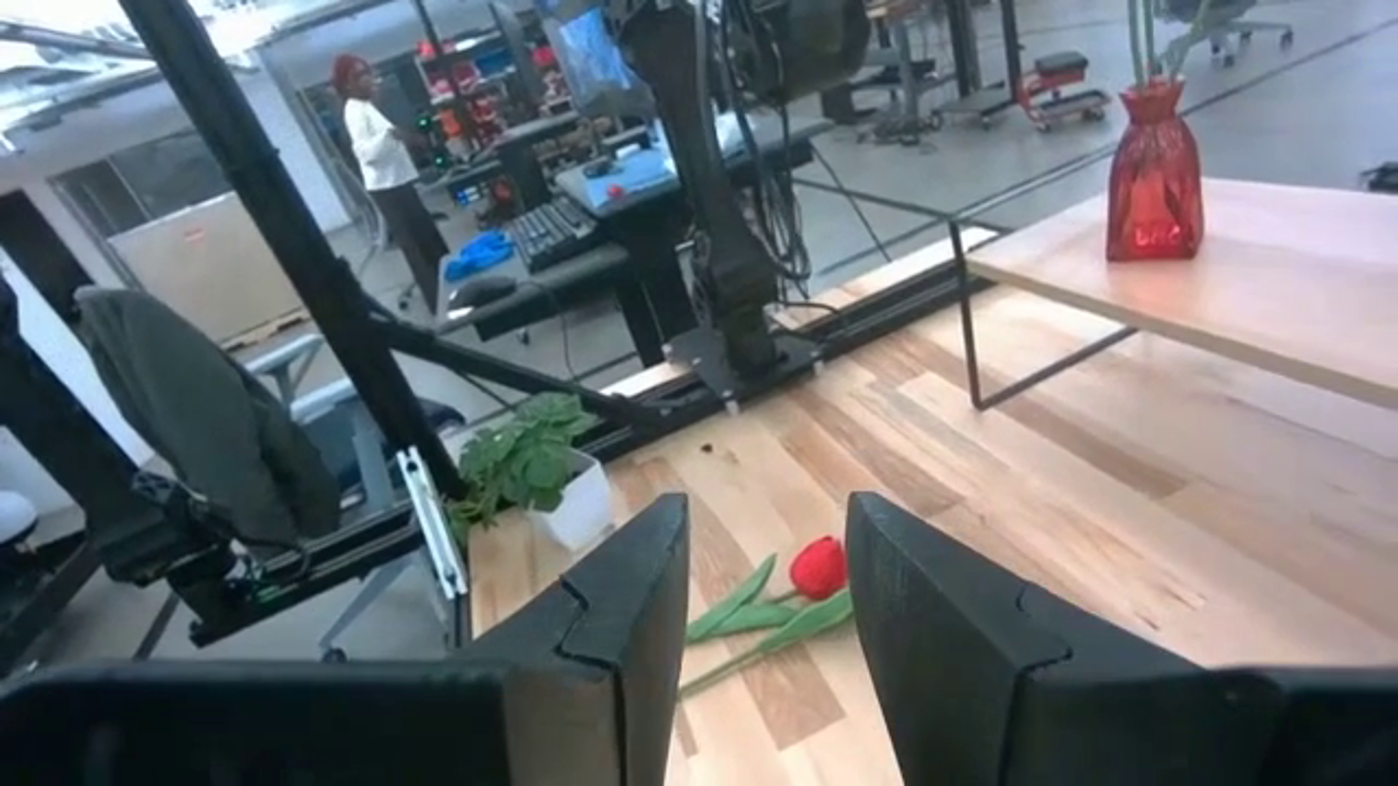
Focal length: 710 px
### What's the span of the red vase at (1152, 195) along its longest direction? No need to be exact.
4 inches or so.

